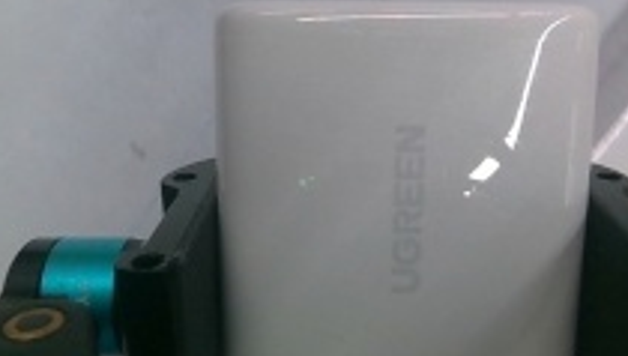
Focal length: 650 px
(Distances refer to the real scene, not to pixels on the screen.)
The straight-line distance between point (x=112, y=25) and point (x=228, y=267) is 4.5 inches.
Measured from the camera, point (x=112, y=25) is 7.2 inches away.
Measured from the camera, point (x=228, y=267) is 3.7 inches away.
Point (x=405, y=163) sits 3.5 inches from the camera.
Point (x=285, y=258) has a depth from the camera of 3.6 inches.
